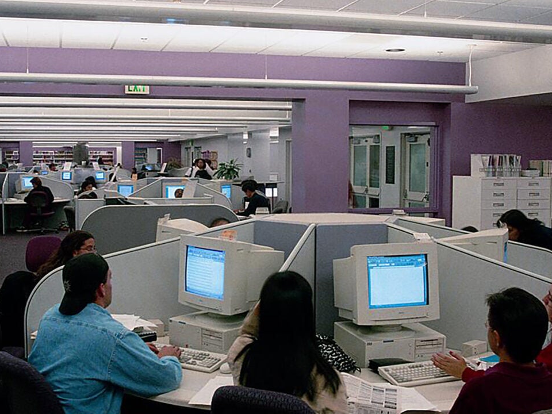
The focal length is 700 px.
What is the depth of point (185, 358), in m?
3.236
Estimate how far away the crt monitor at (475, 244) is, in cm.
376.6
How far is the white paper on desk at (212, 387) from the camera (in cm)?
284.2
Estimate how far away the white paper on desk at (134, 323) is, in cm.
357.8
